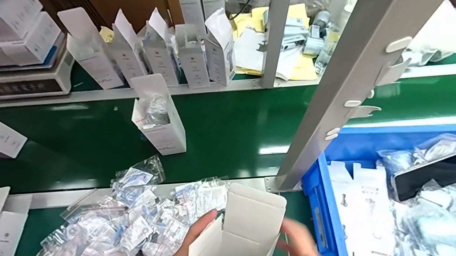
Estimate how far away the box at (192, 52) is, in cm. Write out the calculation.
Edges: (184, 24), (198, 87)
True size ≈ 20.2 cm
Size in pixels = √((198 - 184)² + (87 - 24)²) = 65 px
Focal length ≈ 220 px
Depth = focal length · true size / size in pixels = 220 · 20.2 / 65 = 68.4 cm
